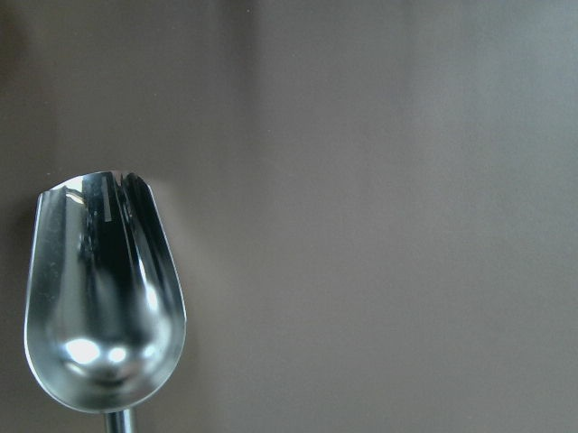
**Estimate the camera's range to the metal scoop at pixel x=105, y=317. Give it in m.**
0.263m

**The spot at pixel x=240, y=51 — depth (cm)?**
28.0cm

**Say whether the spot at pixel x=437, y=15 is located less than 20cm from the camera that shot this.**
no

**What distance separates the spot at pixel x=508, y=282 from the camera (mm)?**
306mm

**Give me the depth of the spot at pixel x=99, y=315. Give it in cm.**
26.2cm

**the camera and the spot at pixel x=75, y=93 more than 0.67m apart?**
no

